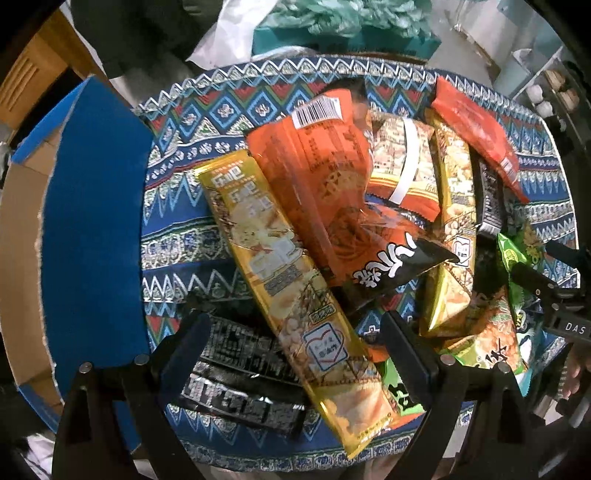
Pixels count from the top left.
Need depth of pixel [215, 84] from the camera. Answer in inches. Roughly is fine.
Estimated at 7 inches.

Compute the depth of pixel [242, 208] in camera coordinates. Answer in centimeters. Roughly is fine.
Roughly 13 centimeters from the viewpoint.

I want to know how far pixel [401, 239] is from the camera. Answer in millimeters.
That's 103 millimeters.

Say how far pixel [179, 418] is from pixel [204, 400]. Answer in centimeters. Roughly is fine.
Roughly 9 centimeters in a straight line.

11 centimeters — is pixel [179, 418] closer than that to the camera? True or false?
false

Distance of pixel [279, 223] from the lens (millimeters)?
About 131 millimeters.

